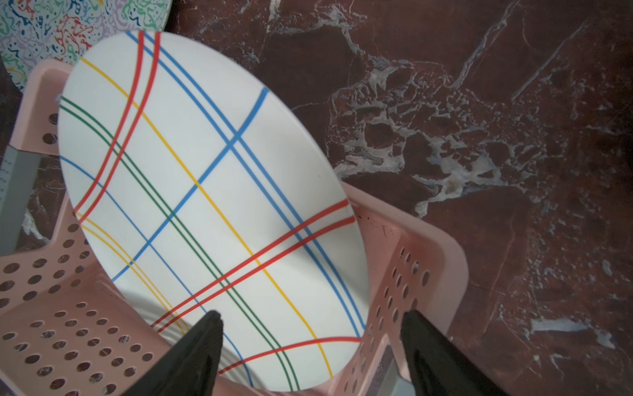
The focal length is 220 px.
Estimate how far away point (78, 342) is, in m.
0.194
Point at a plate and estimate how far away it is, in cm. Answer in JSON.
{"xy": [214, 211], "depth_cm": 14.6}
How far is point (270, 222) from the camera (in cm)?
13.2
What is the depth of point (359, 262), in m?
0.113
